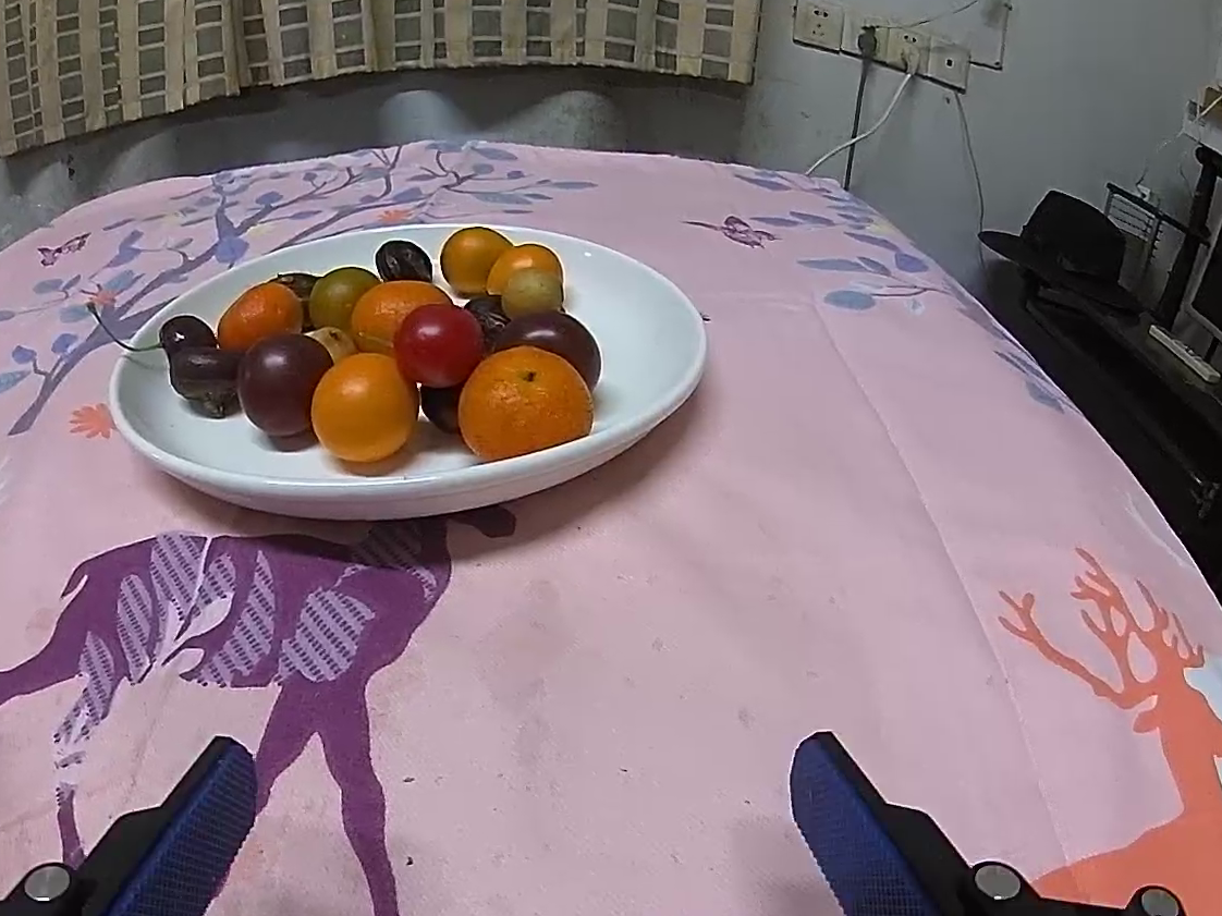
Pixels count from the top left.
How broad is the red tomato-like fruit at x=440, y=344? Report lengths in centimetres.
~3.0cm

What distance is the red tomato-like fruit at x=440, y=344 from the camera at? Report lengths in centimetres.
~20.9cm

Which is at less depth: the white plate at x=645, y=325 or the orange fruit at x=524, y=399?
the orange fruit

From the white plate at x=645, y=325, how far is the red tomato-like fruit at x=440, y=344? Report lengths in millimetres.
~126mm

